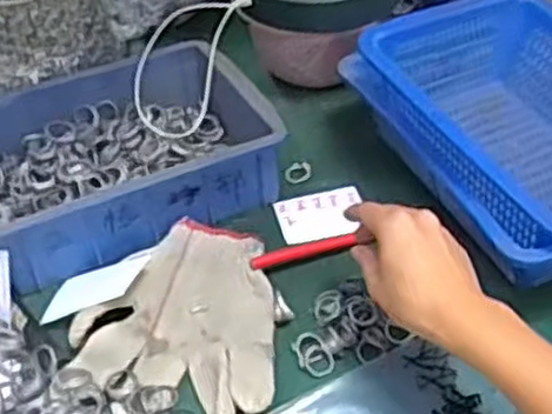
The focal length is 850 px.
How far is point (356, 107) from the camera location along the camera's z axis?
2.624 ft

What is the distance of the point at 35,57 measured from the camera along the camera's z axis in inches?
30.34

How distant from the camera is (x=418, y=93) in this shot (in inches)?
25.54

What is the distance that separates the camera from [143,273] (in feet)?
2.16

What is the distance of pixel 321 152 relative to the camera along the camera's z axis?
78.5 cm

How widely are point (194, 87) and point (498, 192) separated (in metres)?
0.34

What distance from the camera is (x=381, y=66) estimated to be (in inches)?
26.26

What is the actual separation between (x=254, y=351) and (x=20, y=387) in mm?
158

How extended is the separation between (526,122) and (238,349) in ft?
1.15

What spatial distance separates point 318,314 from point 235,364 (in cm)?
8.4

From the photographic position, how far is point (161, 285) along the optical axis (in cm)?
65.0

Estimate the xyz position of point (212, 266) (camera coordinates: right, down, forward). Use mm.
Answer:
(-47, 47, 664)

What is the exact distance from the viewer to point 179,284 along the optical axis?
65.1 cm

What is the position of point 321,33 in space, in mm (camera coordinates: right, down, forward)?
(46, -160, 804)

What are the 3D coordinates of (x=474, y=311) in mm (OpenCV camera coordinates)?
(114, 60, 473)

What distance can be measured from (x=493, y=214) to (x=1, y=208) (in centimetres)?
40.5

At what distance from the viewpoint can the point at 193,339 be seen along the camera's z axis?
60.8 centimetres
